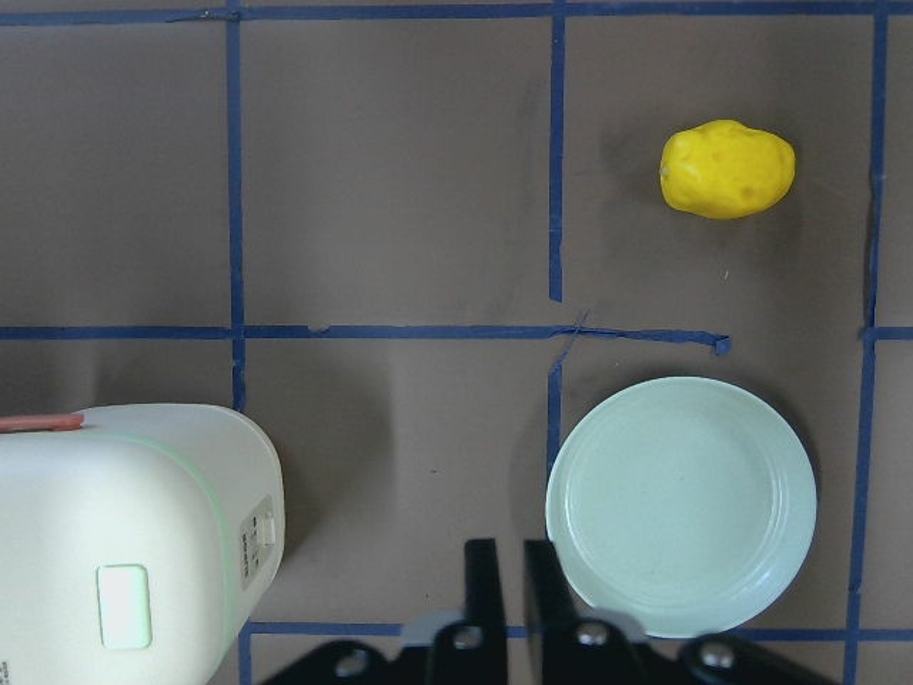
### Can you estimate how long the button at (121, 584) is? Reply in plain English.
The length of the button at (121, 584) is about 4.5 cm.

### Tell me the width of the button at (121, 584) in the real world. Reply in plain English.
The button at (121, 584) is roughly 2.5 cm across.

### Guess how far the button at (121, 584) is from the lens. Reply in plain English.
Measured from the camera, the button at (121, 584) is 33.6 cm away.

